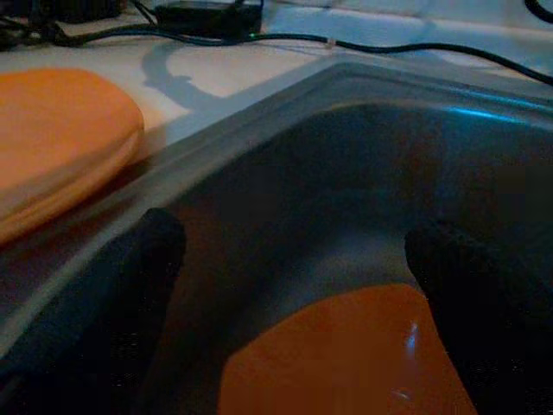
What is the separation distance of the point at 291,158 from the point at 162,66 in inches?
7.53

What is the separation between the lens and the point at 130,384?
0.066 meters

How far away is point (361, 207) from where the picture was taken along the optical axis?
1.068ft

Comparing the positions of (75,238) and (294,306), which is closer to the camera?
(75,238)

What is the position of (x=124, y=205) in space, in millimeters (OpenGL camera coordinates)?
(-74, 0, -166)

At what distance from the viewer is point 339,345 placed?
235mm

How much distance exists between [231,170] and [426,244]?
143 mm

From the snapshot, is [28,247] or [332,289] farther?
[332,289]

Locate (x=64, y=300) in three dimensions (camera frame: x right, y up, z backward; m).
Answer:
(-0.038, -0.017, -0.061)

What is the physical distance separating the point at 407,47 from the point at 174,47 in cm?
26.4

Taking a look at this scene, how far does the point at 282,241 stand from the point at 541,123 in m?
0.214

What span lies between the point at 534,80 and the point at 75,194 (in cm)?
36.7

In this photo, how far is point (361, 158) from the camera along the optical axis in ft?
0.984

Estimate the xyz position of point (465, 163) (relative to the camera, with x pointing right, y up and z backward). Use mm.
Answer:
(157, 34, -287)

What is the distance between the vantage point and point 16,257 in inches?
5.45

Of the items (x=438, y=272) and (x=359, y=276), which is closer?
(x=438, y=272)

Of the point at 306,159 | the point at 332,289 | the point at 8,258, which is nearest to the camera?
the point at 8,258

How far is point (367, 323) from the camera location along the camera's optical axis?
248mm

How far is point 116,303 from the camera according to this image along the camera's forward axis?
62 mm

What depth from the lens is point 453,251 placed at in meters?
0.081

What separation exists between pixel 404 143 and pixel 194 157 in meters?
0.184

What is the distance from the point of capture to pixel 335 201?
31.2cm

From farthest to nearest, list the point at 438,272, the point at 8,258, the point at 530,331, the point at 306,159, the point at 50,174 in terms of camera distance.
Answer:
the point at 306,159 → the point at 50,174 → the point at 8,258 → the point at 438,272 → the point at 530,331
